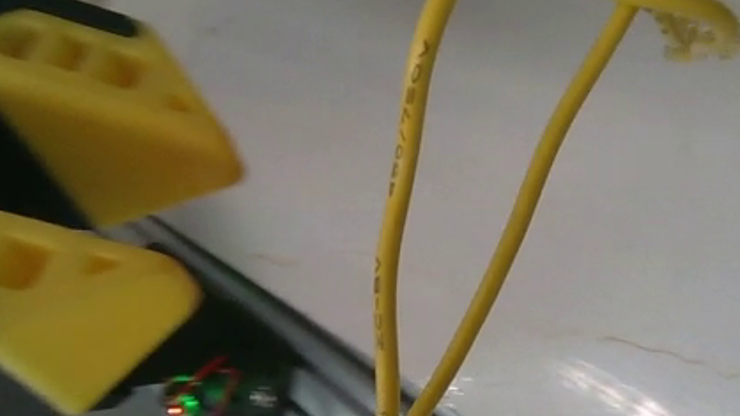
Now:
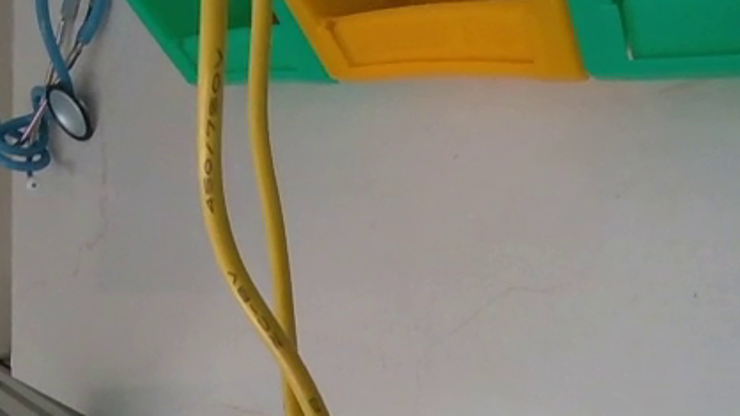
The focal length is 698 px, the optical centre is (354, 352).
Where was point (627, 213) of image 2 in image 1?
out of view
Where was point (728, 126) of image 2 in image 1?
out of view
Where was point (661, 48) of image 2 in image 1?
out of view
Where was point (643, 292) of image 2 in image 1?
out of view
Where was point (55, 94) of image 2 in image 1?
out of view
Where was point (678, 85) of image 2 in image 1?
out of view
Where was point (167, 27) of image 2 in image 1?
out of view
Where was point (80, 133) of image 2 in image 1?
out of view
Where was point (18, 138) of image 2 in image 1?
out of view
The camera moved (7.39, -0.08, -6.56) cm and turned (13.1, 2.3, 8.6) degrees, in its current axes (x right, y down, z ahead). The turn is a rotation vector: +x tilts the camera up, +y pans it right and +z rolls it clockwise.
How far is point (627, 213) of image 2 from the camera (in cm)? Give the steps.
Match in image 1: out of view, so can't triangulate
Depth ≈ 24.5 cm
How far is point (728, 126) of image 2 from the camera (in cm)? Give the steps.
Match in image 1: out of view, so can't triangulate
Depth ≈ 22.0 cm
